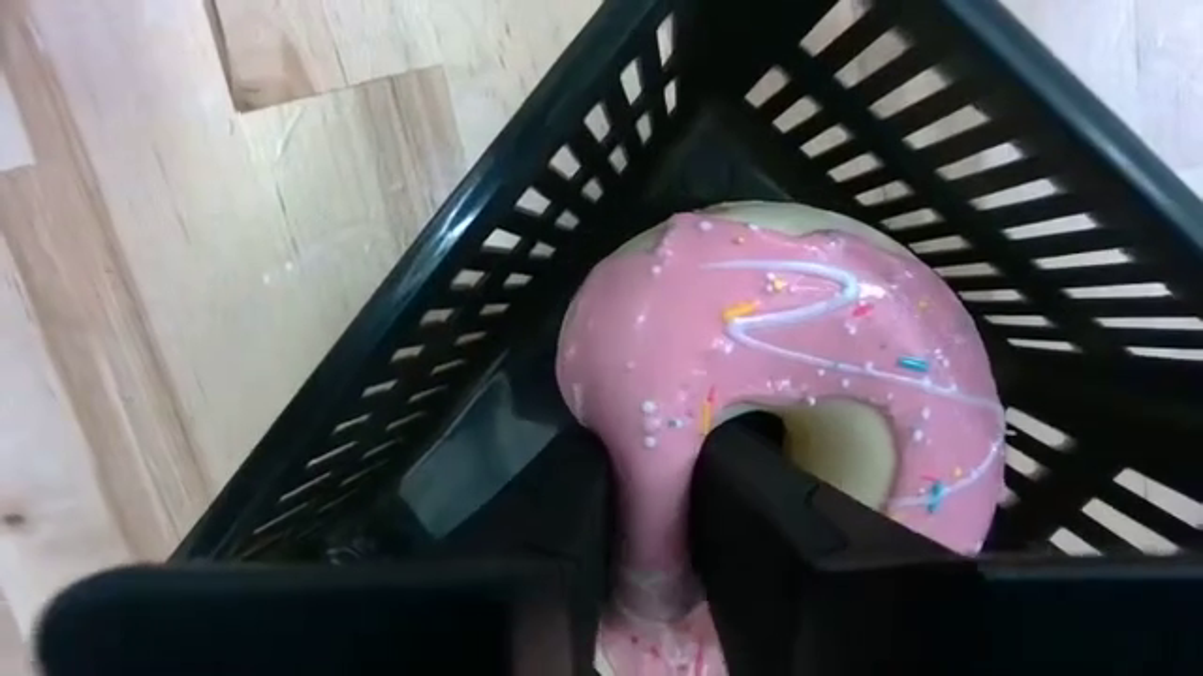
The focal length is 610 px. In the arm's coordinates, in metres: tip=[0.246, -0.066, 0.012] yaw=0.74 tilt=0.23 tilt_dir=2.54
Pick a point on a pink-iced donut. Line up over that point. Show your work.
Pink-iced donut: at (826, 357)
Where the gripper would land: (657, 436)
Error right in the image ≈ 0.023 m
Error up in the image ≈ 0.018 m
Image right, in the arm's axes = (cos(yaw), sin(yaw)) = (cos(0.74), sin(0.74)) = (0.738, 0.674)
Image up, in the arm's axes = (-sin(yaw), cos(yaw)) = (-0.674, 0.738)
Move = error right × image right + error up × image up = 0.023 × (0.738, 0.674) + 0.018 × (-0.674, 0.738) = (0.005, 0.029) m
New position = tip + move = (0.246, -0.066) + (0.005, 0.029) = (0.251, -0.037) m
Length of the move = √(0.005² + 0.029²) = 0.029 m
Already lined up (within 0.02 m)? 0.029 ≥ 0.02, so no
